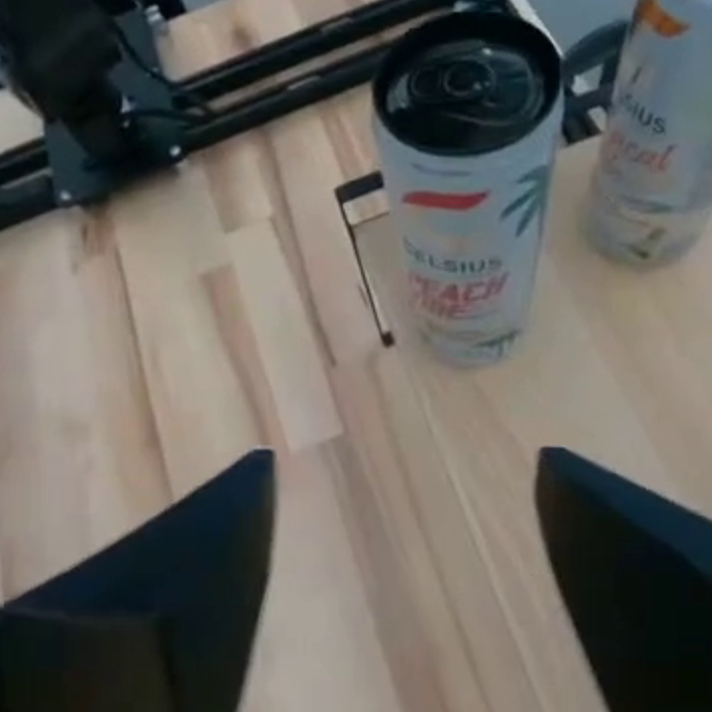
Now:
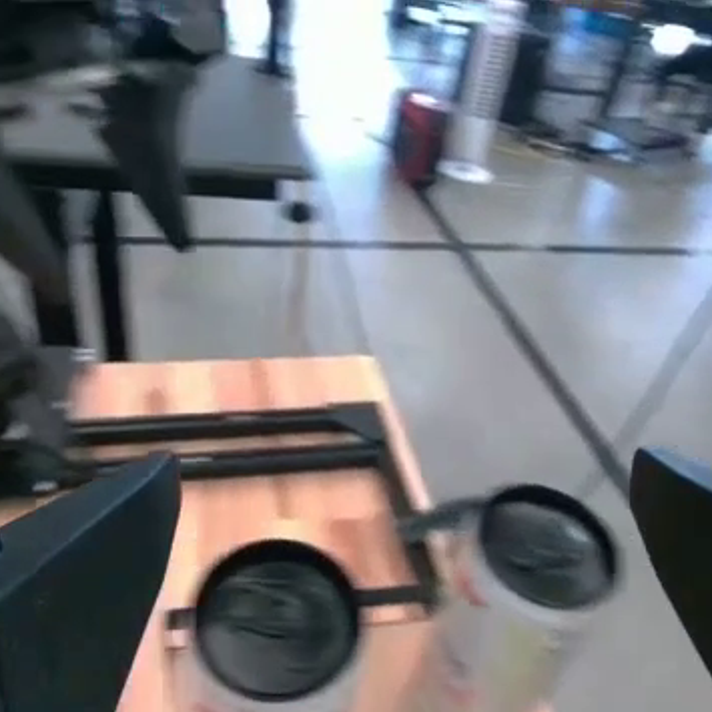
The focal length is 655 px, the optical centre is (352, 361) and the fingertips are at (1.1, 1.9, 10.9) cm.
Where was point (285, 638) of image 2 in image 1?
[477, 102]
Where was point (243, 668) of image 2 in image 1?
[439, 135]
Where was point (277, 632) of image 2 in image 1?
[468, 98]
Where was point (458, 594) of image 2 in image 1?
[648, 35]
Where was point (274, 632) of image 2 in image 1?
[465, 99]
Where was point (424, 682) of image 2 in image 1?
[612, 165]
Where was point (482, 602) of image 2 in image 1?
[682, 26]
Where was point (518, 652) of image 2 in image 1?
out of view
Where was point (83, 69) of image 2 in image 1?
out of view
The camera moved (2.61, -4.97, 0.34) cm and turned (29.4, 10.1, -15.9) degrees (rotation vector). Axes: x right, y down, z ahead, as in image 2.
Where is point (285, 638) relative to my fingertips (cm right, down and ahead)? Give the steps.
Match in image 1: (477, 102)
Lens distortion: small
Corrected for the turn = (477, 102) rotated by (-29.4, -10.1, 15.9) degrees = (371, 474)
Disparity in y = 474 - 638 = -164 px
Pixels from centre = 474 - 361 = 113 px
Depth = (focal length * move down - pixels from centre * move ahead) / disparity = (655 * (-4.97) - 113 * 0.34) / (-164) = (-3255.35 - 38.42) / (-164) = -3293.77 / (-164) = 20.1 cm
Right of the camera = (x - centre x) * depth / focal length = (285 - 352) * 20.1 / 655 = -2.1 cm
Down from the camera = (y - centre y) * depth / focal length = (638 - 361) * 20.1 / 655 = 8.5 cm
Offset = (right, down, depth) - fingertips = (-2.1, 8.5, 20.1) - (1.1, 1.9, 10.9) = (-3.2, 6.6, 9.2) cm
Between the fingers? no
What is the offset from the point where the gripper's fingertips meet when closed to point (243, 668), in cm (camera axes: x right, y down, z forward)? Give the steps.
Match in image 1: (439, 135)
Lens distortion: small
Corrected for the turn = (439, 135) rotated by (-29.4, -10.1, 15.9) degrees = (331, 493)
Disparity in y = 493 - 668 = -175 px
Pixels from centre = 493 - 361 = 132 px
Depth = (focal length * move down - pixels from centre * move ahead) / disparity = (655 * (-4.97) - 132 * 0.34) / (-175) = (-3255.35 - 44.88) / (-175) = -3300.23 / (-175) = 18.9 cm
Right of the camera = (x - centre x) * depth / focal length = (243 - 352) * 18.9 / 655 = -3.1 cm
Down from the camera = (y - centre y) * depth / focal length = (668 - 361) * 18.9 / 655 = 8.9 cm
Offset = (right, down, depth) - fingertips = (-3.1, 8.9, 18.9) - (1.1, 1.9, 10.9) = (-4.2, 7.0, 8.0) cm
Between the fingers? no
